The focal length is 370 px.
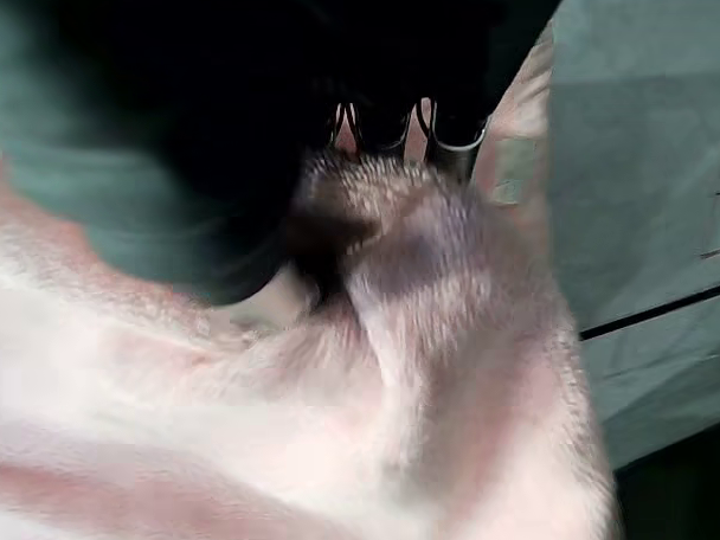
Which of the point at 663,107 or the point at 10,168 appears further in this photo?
the point at 663,107

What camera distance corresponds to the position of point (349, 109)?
10.8cm

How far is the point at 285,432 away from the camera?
0.496ft

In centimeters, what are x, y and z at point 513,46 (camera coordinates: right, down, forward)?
(3.2, -4.6, 8.2)

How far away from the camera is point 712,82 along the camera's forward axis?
0.988 feet

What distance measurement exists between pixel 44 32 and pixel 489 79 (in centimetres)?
8.5

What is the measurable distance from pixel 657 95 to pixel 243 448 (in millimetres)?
371

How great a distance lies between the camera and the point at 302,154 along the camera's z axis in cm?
8.9

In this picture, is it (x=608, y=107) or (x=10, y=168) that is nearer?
(x=10, y=168)

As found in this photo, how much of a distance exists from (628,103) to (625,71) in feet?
0.075

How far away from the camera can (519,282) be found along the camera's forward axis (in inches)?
4.74

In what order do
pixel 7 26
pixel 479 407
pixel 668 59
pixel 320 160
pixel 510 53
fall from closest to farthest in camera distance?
1. pixel 7 26
2. pixel 510 53
3. pixel 320 160
4. pixel 479 407
5. pixel 668 59

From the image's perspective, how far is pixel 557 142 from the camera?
0.293 metres

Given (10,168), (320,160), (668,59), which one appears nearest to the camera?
(10,168)

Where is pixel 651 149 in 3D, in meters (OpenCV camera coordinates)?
(0.231, -0.095, 0.313)

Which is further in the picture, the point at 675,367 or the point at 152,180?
the point at 675,367

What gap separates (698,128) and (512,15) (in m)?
0.348

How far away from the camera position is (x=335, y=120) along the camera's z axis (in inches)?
4.21

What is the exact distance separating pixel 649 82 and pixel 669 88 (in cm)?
2.0

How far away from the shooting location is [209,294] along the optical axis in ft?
0.283

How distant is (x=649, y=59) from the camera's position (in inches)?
11.18

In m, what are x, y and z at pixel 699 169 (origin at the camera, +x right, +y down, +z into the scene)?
(0.285, -0.084, 0.331)

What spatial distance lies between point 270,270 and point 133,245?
0.115 ft
